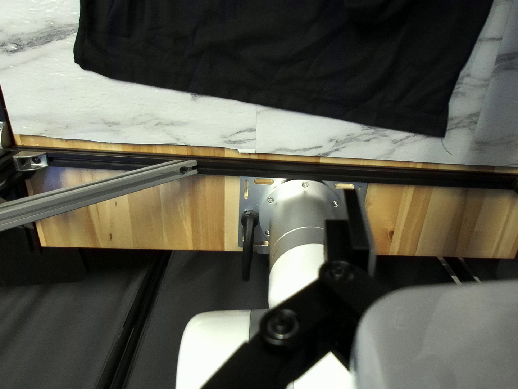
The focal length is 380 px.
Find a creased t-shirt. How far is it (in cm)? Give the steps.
Location: (356, 61)
Edges: (82, 68), (462, 68)
Size in pixels = 462 - 82 = 380 px
Real size ≈ 46.9 cm
Distance from the camera = focal length · real size / size in pixels = 380 · 46.9 / 380 = 46.9 cm
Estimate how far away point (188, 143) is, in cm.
51.0
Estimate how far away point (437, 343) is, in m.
0.069
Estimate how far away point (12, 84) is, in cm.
45.7
